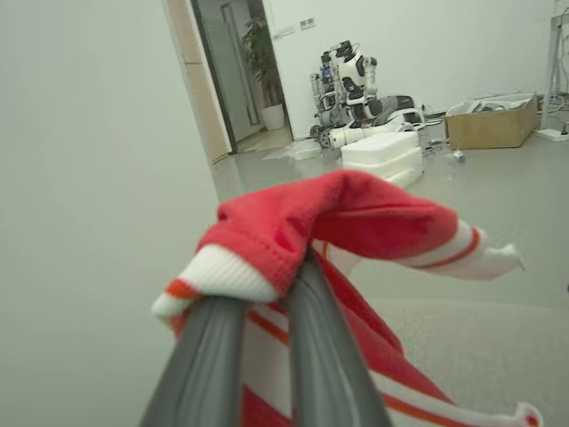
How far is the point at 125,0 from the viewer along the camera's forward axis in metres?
0.732

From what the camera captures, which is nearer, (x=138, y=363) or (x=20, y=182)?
(x=20, y=182)

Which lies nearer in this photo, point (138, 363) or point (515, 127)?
point (138, 363)

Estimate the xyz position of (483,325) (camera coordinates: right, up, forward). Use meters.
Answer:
(0.258, -0.146, 0.450)

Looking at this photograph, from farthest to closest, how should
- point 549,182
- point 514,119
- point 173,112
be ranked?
point 514,119 → point 549,182 → point 173,112

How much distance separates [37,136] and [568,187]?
85.04 inches

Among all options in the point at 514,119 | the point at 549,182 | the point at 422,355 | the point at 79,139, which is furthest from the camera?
the point at 514,119

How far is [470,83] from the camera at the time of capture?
3173 mm

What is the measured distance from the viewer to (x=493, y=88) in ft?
10.218

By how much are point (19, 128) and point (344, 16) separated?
3457 mm

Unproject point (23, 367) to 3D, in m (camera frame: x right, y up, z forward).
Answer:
(-0.414, -0.246, 0.480)

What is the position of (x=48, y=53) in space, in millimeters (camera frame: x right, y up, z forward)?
(-439, 298, 548)

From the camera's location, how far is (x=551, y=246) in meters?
1.284

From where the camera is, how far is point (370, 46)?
3.311 metres

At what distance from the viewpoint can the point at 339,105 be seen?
3.198m

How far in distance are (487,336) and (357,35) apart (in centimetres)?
349.0

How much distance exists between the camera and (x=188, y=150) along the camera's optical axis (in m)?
0.924

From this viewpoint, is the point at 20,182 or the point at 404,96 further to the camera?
the point at 404,96

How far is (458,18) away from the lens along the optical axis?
115.58 inches

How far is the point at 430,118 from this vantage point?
3485 mm

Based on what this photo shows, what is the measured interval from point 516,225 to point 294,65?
294.4 cm

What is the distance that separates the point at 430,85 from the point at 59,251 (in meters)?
3.575

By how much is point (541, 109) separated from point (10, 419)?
3690 millimetres
